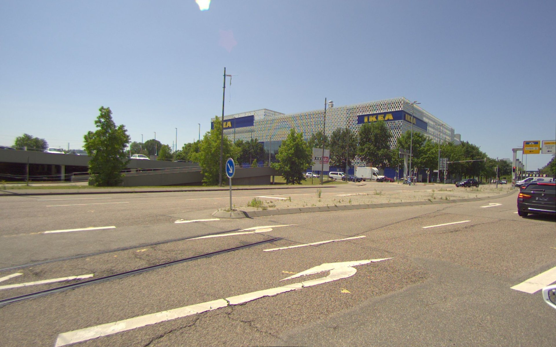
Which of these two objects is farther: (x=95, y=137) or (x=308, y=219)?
(x=95, y=137)

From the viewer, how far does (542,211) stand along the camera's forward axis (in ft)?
40.2

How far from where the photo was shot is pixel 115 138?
2392 centimetres

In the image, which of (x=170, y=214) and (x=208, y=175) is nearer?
(x=170, y=214)

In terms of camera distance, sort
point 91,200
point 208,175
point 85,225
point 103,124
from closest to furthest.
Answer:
point 85,225 < point 91,200 < point 103,124 < point 208,175

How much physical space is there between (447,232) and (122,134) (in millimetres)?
26951

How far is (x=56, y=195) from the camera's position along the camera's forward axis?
14.6 metres

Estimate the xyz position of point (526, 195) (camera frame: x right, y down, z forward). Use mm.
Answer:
(9290, 720, 10748)

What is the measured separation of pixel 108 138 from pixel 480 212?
25.9 m

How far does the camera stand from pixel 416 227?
8131 mm

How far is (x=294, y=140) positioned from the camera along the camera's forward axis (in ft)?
135

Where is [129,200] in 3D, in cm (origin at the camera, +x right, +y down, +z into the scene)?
(-674, 107, 1277)

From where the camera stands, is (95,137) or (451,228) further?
(95,137)

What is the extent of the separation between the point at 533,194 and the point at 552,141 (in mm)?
40291

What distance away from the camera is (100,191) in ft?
59.4

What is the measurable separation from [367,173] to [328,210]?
5665 centimetres

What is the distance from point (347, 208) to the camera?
11.7 metres

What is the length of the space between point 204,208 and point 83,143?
21.0m

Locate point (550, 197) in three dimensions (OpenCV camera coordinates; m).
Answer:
(9.94, 0.76, 10.50)

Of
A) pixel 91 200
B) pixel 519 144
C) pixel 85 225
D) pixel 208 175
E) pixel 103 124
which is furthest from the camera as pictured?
pixel 519 144

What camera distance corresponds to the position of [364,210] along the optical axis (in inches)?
434

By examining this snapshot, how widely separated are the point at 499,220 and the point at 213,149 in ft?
89.6

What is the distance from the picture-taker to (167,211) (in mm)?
9553
